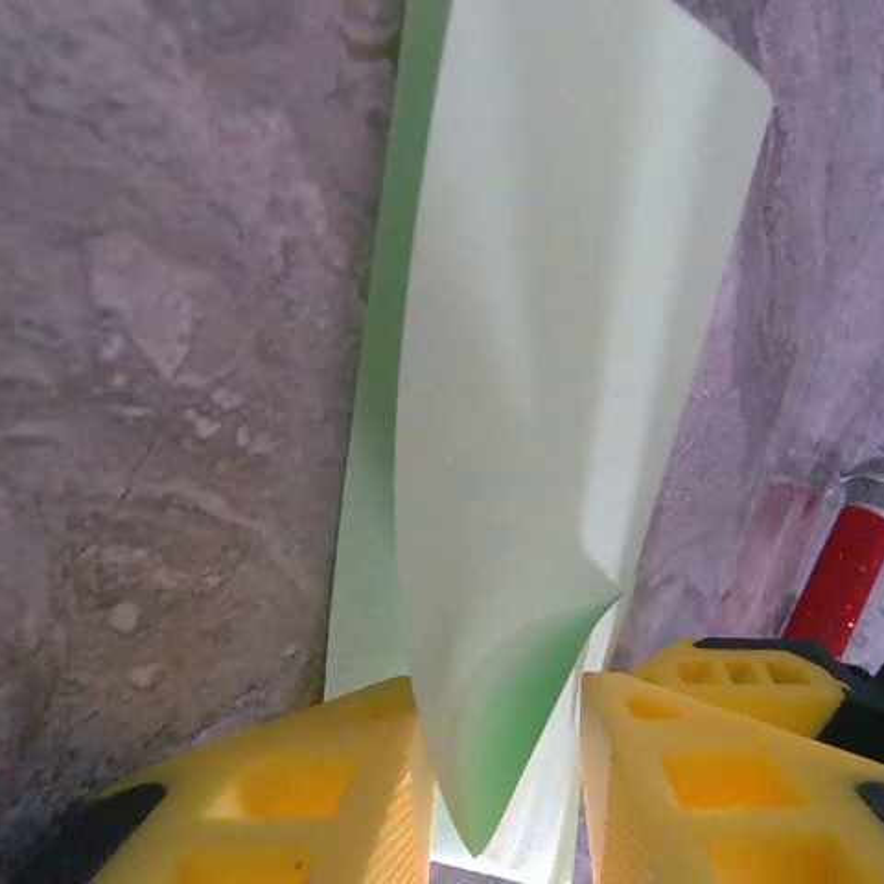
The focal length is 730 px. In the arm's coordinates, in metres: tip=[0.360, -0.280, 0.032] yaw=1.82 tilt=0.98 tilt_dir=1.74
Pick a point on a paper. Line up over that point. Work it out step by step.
Paper: pixel (582, 174)
Where the gripper would land: (426, 671)
Gap right in the image ≈ 0.036 m
Gap up in the image ≈ 0.061 m
Image right, in the arm's axes = (cos(yaw), sin(yaw)) = (cos(1.82), sin(1.82)) = (-0.247, 0.969)
Image up, in the arm's axes = (-sin(yaw), cos(yaw)) = (-0.969, -0.247)
Move = gap right × image right + gap up × image up = 0.036 × (-0.247, 0.969) + 0.061 × (-0.969, -0.247) = (-0.068, 0.020) m
New position = tip + move = (0.360, -0.280) + (-0.068, 0.020) = (0.292, -0.260) m
Distance to move = √((-0.068)² + 0.020²) = 0.071 m
Lined up before the move (within 0.02 m)? 0.071 ≥ 0.02, so no
